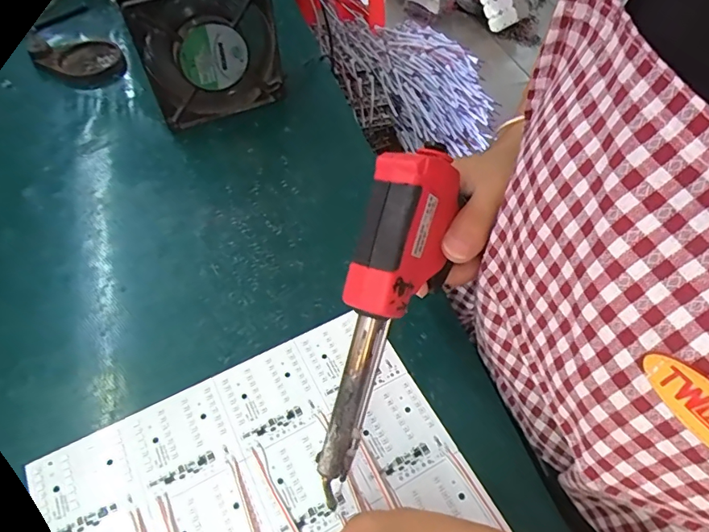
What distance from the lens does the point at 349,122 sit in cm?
47.9

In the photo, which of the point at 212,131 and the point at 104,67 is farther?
the point at 104,67

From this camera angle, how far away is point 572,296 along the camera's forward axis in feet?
0.637

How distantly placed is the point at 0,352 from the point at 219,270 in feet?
0.503

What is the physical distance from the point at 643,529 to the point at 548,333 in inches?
4.18

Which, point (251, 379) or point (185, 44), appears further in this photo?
point (185, 44)

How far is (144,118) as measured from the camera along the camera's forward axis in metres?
0.464

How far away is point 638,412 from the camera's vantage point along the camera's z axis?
17.1 cm

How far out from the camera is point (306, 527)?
26.4cm

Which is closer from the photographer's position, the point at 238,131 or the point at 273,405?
the point at 273,405

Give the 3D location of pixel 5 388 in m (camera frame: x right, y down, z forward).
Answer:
(-0.229, 0.080, 0.315)

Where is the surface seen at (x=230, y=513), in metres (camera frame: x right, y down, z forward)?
(-0.070, 0.139, 0.270)

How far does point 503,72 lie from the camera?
196.3cm

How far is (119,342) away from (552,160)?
0.295 m

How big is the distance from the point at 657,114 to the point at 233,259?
29.3 centimetres

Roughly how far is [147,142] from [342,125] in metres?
0.187

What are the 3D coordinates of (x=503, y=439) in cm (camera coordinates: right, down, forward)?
(9.2, 10.8, 29.9)

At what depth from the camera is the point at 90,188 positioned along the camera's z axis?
414 mm

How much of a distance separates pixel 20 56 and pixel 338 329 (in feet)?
1.499

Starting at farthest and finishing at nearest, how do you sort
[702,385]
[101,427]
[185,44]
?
[185,44], [101,427], [702,385]

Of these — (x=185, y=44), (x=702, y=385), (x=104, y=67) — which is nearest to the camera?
(x=702, y=385)

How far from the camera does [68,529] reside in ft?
0.862

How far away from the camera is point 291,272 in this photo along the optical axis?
1.203 ft
